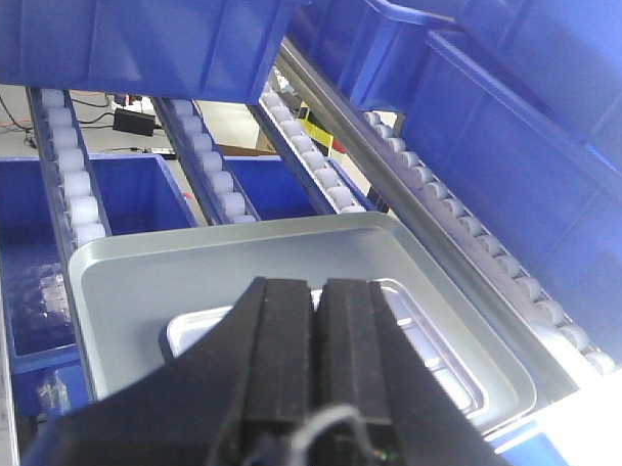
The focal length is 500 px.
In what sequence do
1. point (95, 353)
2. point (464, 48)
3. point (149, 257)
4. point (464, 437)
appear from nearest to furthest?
point (464, 437)
point (95, 353)
point (149, 257)
point (464, 48)

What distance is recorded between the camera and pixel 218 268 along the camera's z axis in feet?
1.429

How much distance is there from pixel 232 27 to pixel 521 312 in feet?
1.486

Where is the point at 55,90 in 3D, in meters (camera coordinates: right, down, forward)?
(-0.289, -0.162, 0.564)

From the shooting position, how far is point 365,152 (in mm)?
675

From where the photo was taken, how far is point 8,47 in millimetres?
498

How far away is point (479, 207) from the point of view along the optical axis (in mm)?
650

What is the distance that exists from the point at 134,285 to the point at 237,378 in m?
0.340

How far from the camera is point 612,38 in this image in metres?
0.510

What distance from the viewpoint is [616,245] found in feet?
1.708

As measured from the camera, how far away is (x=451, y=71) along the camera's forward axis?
2.148 feet

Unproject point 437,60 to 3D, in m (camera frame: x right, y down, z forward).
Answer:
(0.171, -0.233, 0.675)

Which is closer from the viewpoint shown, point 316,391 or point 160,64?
point 316,391

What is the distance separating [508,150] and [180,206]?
805mm

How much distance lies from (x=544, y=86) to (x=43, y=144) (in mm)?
549

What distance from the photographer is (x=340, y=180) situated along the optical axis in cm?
63.7

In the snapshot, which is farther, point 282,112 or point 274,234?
point 282,112
